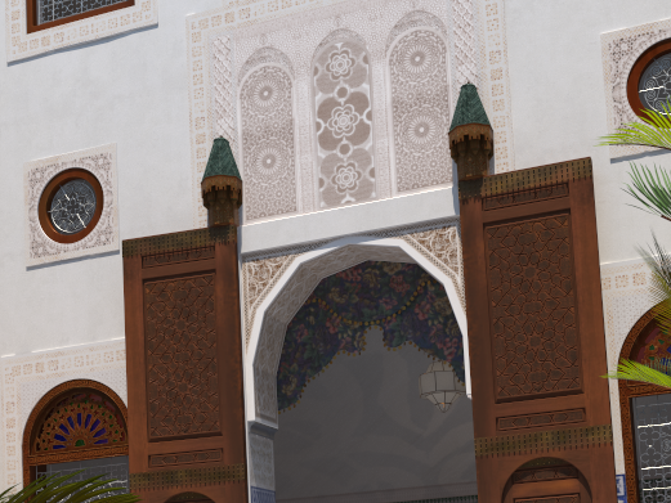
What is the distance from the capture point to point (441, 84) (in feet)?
17.4

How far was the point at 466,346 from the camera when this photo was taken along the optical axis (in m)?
4.91

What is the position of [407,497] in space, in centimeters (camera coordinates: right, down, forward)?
(47, 157, 718)

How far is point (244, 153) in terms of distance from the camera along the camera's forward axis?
5587mm

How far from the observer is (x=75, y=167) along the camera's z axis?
19.5 ft

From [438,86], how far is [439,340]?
44.1 inches

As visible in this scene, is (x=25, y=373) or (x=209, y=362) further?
(x=25, y=373)

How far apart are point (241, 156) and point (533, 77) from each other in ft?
4.62

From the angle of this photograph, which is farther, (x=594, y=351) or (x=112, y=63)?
(x=112, y=63)

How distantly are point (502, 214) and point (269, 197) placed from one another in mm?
1148

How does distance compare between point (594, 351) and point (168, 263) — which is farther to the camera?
point (168, 263)

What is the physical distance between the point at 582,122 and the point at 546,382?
1.13 m

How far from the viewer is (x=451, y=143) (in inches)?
201

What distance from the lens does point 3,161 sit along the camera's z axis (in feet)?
20.1

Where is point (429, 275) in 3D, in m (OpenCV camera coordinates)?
(0.44, 0.11, 5.36)

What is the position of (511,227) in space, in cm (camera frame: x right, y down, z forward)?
(75, -10, 493)

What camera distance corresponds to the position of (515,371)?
4.73 m

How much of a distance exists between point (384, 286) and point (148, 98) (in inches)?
60.1

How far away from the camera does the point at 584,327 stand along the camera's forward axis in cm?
468

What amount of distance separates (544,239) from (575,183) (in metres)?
0.26

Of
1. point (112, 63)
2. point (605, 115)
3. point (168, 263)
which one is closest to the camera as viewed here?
point (605, 115)

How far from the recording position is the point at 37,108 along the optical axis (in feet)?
20.1

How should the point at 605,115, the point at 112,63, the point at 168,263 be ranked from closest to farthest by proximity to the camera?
the point at 605,115 → the point at 168,263 → the point at 112,63
